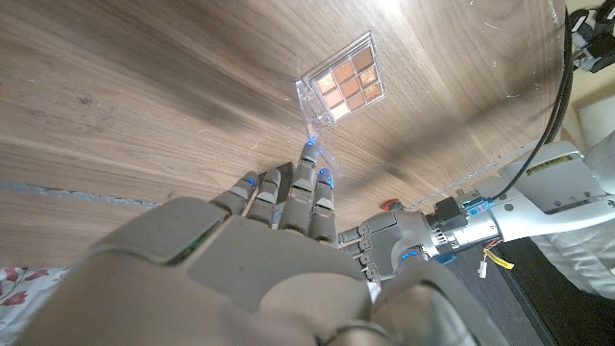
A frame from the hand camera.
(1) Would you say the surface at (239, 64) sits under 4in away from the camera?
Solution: No.
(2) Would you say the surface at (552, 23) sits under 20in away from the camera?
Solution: Yes.
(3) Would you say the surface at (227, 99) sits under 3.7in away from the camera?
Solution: No.
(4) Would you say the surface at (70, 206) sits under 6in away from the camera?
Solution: No.
